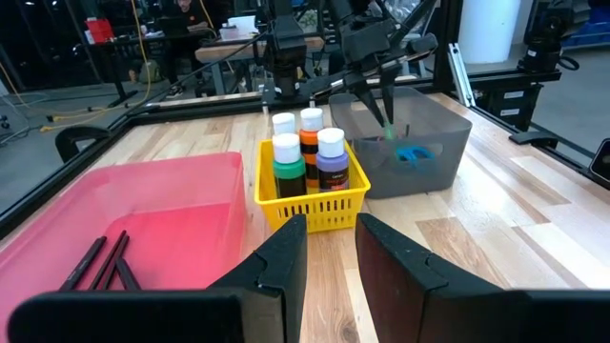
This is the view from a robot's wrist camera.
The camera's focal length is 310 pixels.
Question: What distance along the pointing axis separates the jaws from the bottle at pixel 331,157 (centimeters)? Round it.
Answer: 20 centimeters along the approach axis.

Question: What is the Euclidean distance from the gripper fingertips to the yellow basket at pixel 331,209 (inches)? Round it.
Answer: That's about 8 inches.

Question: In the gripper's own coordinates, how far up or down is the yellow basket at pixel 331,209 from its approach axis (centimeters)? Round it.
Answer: It's 8 centimeters down.

